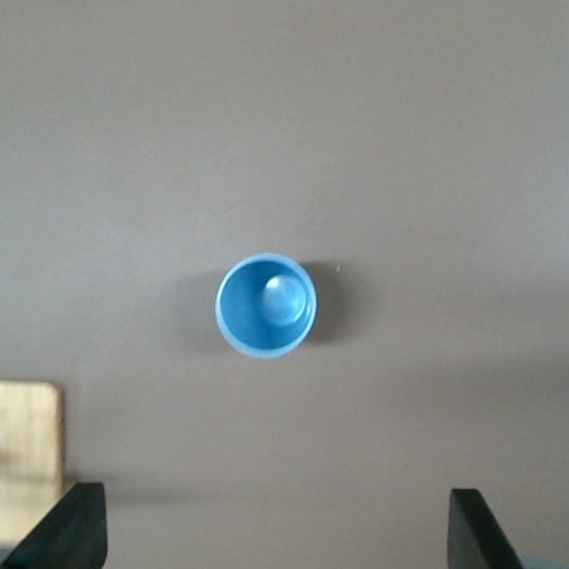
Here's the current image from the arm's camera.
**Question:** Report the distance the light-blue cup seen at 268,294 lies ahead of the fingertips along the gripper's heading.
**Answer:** Around 39 centimeters forward.

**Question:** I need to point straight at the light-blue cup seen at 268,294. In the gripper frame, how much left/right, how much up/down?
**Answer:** Go 3 centimeters left and 3 centimeters up.

